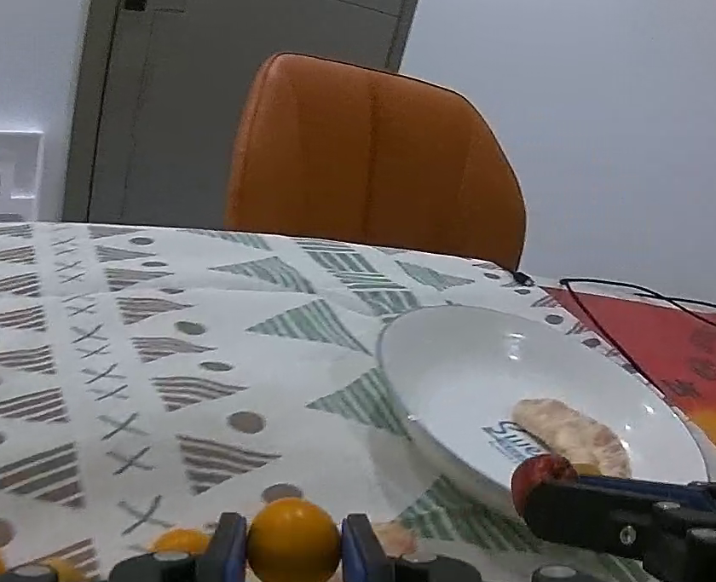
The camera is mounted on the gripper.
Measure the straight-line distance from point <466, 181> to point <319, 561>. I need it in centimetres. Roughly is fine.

83 centimetres.

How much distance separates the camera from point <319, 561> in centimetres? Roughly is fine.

14 centimetres.

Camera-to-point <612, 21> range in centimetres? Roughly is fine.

113 centimetres.

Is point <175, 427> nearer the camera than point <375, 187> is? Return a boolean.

True

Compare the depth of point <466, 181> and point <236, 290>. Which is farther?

Point <466, 181>.

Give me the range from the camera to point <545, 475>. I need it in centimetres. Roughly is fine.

19 centimetres.

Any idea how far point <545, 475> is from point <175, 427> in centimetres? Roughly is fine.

17 centimetres.

